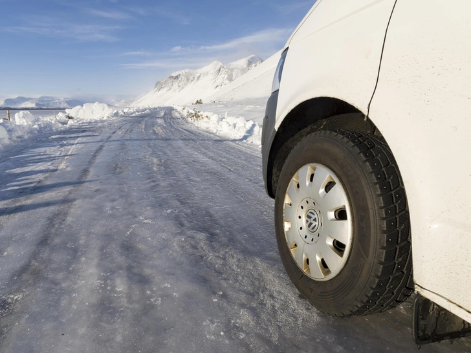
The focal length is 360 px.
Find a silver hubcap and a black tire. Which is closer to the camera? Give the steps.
Silver hubcap: pixel (317, 222), depth ≈ 129.9 cm
Black tire: pixel (369, 224), depth ≈ 112.1 cm
Depths: 112.1 < 129.9
Closer: black tire
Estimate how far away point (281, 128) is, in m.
1.681
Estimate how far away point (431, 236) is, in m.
0.993
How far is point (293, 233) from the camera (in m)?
1.442
